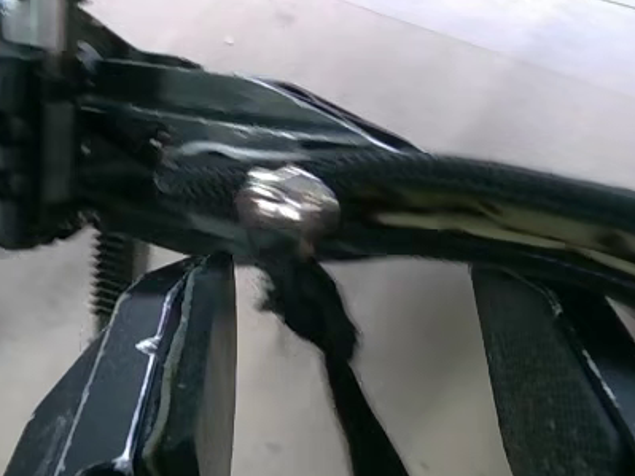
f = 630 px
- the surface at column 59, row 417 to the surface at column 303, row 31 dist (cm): 20.5
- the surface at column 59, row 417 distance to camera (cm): 6.2
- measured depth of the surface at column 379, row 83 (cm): 21.5
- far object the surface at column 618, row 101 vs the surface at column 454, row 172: surface at column 618, row 101
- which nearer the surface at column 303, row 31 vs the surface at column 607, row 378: surface at column 607, row 378
